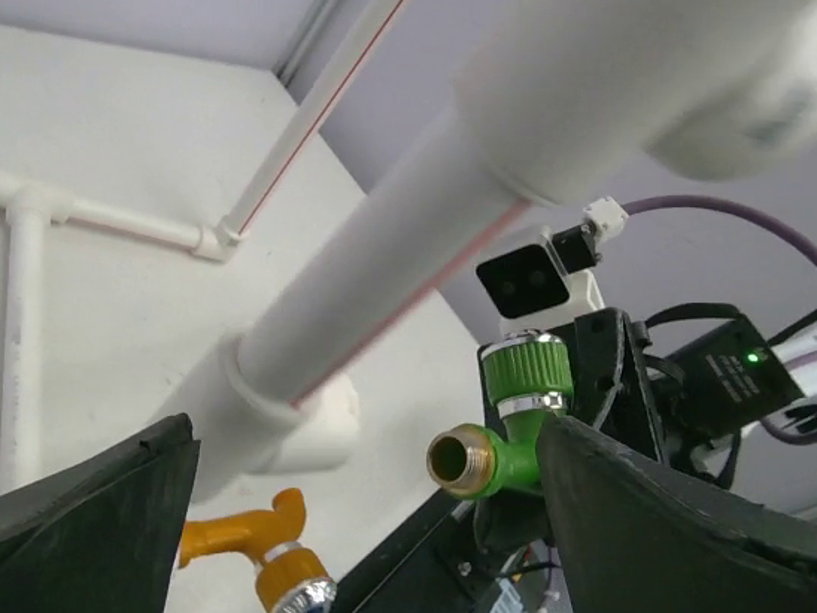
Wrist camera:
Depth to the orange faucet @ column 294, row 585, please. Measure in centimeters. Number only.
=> 29.5
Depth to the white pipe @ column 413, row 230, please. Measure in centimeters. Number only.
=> 11.2
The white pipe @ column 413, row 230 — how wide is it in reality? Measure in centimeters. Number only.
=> 2.2
